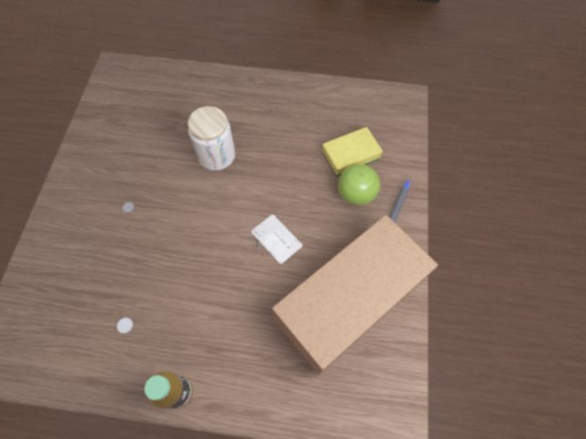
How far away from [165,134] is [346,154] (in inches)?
14.95

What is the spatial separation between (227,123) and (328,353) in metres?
0.444

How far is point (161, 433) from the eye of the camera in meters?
1.341

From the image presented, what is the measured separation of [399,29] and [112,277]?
188.5cm

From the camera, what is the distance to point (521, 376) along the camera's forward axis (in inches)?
55.86

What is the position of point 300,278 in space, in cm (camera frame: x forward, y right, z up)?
(76.3, 1.4, -10.6)

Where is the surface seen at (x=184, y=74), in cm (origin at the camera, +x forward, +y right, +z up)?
(96.3, -24.5, 32.8)

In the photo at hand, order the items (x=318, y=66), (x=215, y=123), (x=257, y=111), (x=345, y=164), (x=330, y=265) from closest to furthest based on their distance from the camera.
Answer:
1. (x=330, y=265)
2. (x=215, y=123)
3. (x=345, y=164)
4. (x=257, y=111)
5. (x=318, y=66)

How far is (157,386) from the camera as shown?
572 millimetres

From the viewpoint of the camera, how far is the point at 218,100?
932 millimetres

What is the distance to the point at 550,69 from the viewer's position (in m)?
1.987

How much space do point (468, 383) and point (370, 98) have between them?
1.021m

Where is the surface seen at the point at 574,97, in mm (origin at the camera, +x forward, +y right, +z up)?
(1919, 1265, 549)

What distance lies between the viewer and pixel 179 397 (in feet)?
1.992

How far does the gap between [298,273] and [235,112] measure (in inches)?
15.06

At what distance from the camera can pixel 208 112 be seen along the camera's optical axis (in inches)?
30.60

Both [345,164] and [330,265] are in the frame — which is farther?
[345,164]

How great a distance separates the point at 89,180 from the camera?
0.845 meters

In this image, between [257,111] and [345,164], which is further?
[257,111]

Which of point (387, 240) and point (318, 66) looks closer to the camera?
point (387, 240)

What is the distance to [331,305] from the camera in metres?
0.656

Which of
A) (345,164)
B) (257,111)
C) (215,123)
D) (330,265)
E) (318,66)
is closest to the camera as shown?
(330,265)

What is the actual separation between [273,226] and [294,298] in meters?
0.186
